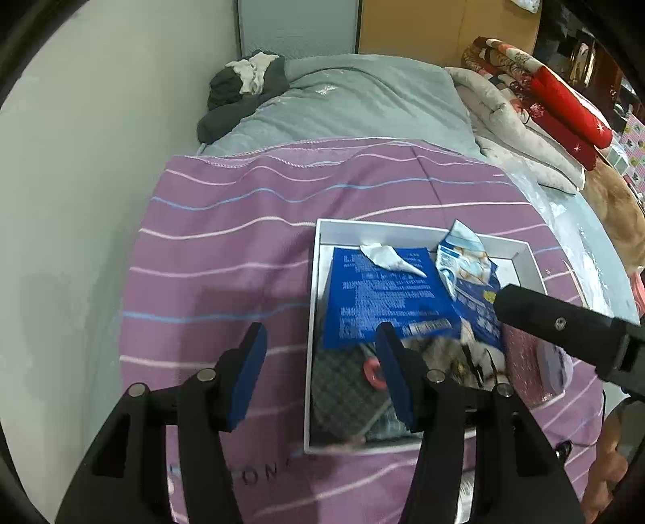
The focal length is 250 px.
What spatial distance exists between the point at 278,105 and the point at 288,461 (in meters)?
0.59

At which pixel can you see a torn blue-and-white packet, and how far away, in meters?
(468,262), 0.223 meters

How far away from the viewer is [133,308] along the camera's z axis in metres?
0.17

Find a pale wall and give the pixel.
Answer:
(81, 202)

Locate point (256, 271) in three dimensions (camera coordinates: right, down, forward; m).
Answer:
(-0.053, 0.005, 0.203)

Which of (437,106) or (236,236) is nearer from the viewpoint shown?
(236,236)

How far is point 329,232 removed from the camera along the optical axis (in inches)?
9.35

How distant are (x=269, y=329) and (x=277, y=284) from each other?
0.130 feet

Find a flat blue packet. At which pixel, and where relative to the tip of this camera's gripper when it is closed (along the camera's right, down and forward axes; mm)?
[383, 294], offset (50, -13, 56)

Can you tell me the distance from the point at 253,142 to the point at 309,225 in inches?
8.75

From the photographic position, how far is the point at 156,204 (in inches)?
8.80

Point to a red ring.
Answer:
(371, 377)

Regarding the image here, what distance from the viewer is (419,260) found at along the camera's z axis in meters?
0.22

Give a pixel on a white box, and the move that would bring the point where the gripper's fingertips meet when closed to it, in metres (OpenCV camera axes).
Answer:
(403, 228), offset (0.081, -0.071, 0.097)

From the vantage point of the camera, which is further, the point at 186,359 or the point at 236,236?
the point at 236,236

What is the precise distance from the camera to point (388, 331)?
105 mm

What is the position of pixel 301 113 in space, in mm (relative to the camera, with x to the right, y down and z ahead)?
(-36, -297, 417)

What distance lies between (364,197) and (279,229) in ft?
0.35

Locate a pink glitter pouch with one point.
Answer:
(524,363)

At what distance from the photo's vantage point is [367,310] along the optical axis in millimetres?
175

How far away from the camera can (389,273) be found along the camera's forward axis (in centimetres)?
20.9

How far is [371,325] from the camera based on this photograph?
0.542 feet

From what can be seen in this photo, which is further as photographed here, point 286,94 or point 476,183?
point 286,94
